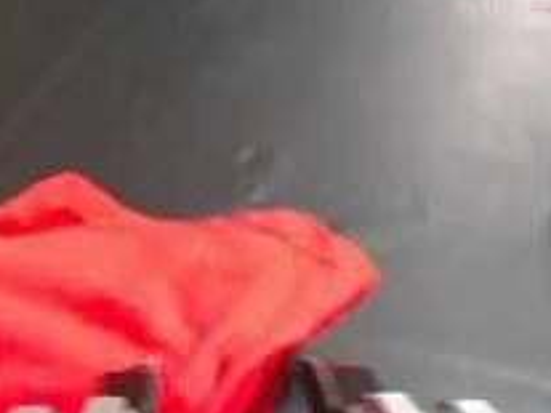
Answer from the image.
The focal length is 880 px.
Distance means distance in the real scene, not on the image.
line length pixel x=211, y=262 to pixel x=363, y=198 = 11.9 cm
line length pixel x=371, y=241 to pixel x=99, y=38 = 20.3 cm
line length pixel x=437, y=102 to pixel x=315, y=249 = 18.5 cm
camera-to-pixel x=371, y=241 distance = 35.9 cm
